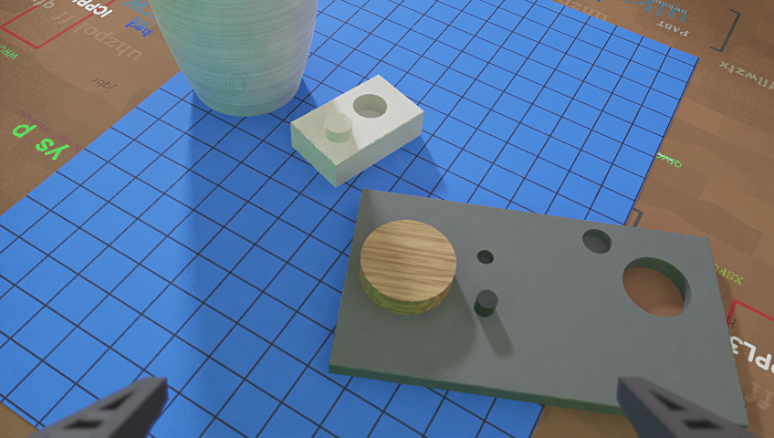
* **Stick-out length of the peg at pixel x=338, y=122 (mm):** 8 millimetres
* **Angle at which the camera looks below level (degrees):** 54°
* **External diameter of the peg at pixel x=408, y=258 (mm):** 47 millimetres
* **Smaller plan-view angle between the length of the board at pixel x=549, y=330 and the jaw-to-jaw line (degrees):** 7°
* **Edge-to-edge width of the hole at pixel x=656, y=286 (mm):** 36 millimetres
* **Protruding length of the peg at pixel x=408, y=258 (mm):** 13 millimetres
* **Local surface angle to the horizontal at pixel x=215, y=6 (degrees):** 89°
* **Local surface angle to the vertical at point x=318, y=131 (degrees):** 90°
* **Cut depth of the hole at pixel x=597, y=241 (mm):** 7 millimetres
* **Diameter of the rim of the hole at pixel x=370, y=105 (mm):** 21 millimetres
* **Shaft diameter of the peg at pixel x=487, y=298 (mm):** 10 millimetres
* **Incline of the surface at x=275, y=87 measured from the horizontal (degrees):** 77°
